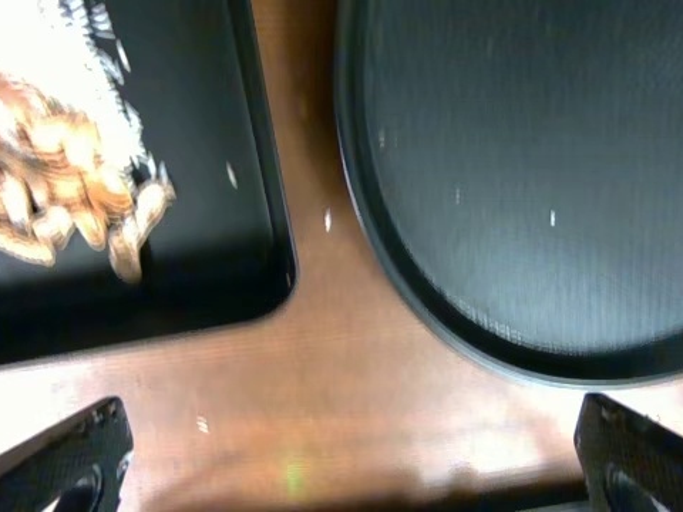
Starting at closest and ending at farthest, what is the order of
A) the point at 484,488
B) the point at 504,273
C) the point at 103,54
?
the point at 103,54 < the point at 504,273 < the point at 484,488

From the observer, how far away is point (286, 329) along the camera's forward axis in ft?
0.819

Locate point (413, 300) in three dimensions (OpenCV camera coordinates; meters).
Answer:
(0.037, 0.023, 0.235)

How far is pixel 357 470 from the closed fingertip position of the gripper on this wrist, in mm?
233

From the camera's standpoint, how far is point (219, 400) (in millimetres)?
262

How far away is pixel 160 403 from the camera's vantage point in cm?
25.7

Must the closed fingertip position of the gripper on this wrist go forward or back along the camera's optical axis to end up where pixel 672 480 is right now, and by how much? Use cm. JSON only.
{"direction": "back", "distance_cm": 2.9}

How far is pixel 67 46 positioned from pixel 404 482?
1.016 ft

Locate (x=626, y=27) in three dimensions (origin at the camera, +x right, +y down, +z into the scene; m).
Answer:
(0.133, -0.107, 0.210)

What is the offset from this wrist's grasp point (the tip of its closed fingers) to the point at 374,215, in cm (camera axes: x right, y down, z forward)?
(1.4, -5.3, 12.1)

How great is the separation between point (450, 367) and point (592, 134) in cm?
15.1

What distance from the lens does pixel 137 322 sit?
219mm

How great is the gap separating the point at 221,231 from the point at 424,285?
107mm

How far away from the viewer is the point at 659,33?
8.40 inches

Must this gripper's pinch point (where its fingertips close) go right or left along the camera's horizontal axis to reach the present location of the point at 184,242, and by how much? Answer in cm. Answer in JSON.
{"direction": "left", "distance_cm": 7.6}

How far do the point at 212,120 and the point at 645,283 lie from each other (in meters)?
0.261

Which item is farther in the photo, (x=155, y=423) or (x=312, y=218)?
(x=155, y=423)

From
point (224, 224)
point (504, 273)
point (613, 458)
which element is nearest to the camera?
point (613, 458)

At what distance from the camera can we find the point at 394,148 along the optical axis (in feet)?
0.711

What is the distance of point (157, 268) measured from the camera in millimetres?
223

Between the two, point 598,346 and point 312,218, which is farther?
point 598,346

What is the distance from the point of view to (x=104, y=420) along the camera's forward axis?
87mm

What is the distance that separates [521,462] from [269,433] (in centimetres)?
18.2

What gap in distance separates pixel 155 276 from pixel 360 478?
0.623 feet

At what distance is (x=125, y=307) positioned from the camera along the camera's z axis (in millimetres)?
223

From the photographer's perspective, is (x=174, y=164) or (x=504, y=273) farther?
(x=504, y=273)

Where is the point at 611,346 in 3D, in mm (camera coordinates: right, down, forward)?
(172, 58, 288)
